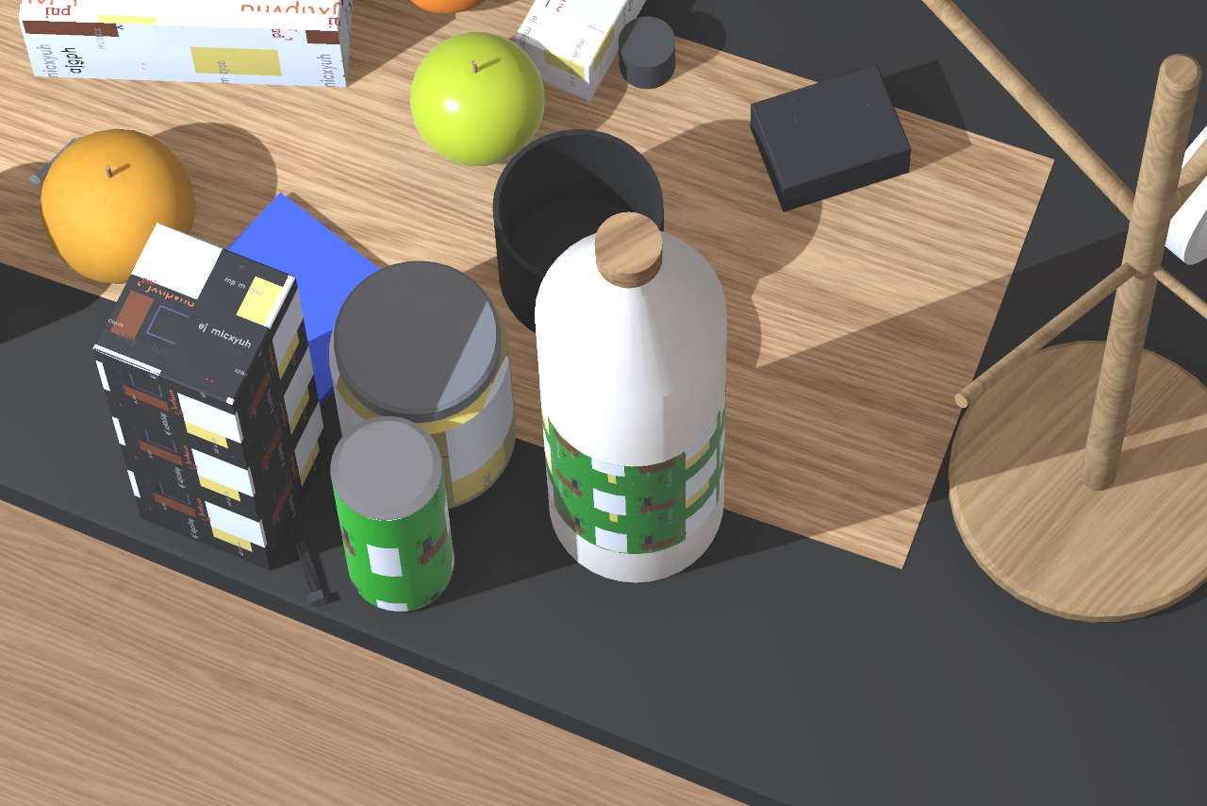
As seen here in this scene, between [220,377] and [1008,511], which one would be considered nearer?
[220,377]

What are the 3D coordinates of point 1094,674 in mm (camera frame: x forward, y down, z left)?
(2410, 134, -242)

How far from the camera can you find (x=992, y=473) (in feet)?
7.99

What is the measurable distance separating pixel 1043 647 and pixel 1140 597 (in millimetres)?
54

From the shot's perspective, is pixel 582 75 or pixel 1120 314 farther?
pixel 582 75

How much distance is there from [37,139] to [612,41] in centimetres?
30.3

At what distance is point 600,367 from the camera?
220.7 centimetres

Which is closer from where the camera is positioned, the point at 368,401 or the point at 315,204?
the point at 368,401

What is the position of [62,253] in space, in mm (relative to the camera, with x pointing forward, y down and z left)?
(2460, -75, 273)

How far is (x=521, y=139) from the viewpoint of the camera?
8.158ft

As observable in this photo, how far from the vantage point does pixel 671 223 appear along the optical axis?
2507 mm

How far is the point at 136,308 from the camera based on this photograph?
225.8cm

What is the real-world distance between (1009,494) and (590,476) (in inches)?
9.45

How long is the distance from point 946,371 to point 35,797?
0.98 meters

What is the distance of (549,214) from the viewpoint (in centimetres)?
250.6

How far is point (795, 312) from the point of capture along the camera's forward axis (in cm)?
248.7

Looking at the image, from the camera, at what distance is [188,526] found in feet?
7.97
